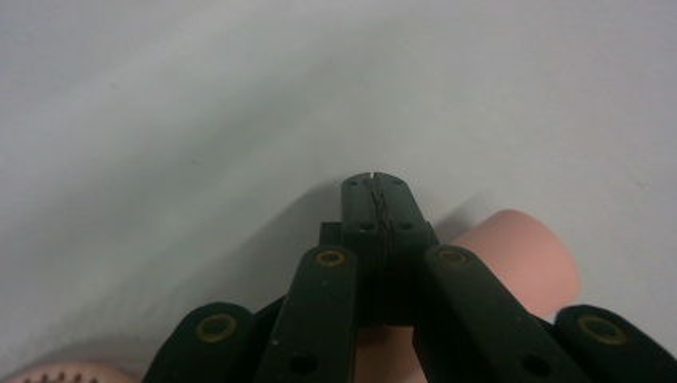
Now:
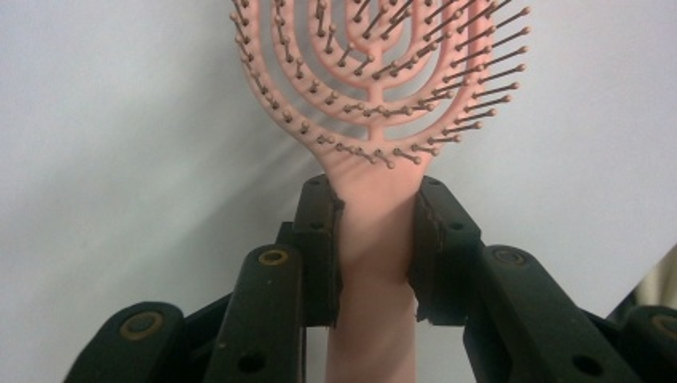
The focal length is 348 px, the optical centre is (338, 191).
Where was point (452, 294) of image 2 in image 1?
on the gripper
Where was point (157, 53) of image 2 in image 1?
out of view
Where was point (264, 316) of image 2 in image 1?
on the gripper
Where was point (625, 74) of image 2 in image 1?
out of view
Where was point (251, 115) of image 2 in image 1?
out of view
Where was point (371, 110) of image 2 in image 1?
out of view
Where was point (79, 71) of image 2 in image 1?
out of view
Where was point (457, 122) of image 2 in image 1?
moved
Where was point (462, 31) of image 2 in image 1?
out of view
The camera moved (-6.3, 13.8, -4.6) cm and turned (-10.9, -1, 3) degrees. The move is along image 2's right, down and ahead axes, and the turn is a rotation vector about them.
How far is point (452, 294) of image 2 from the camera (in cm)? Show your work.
In image 1: it moves with the camera, so can't triangulate
Depth ~ 7.5 cm
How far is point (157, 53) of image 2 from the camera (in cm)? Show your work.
In image 1: out of view, so can't triangulate
Depth ~ 14.7 cm
